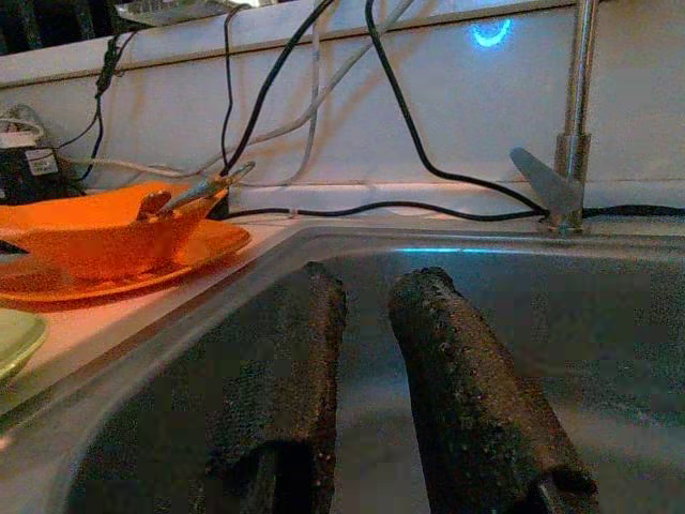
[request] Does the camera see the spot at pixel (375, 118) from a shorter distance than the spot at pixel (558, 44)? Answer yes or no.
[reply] no
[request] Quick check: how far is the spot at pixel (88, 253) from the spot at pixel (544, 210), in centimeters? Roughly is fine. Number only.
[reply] 40
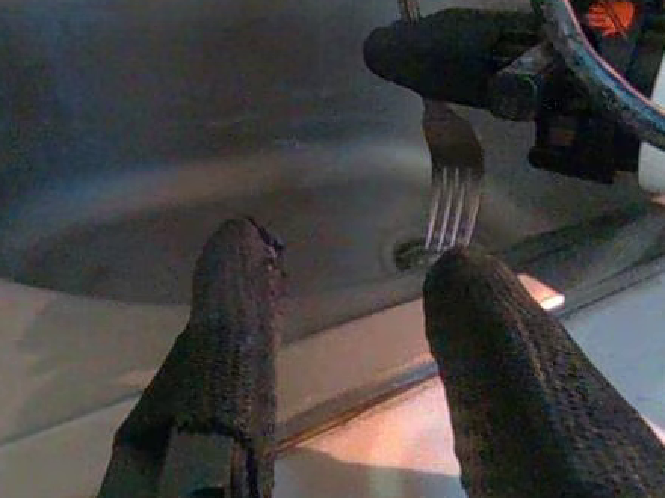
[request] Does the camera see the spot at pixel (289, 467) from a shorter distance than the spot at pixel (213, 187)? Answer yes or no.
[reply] yes
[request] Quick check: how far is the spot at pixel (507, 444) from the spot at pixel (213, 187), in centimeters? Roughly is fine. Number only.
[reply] 46
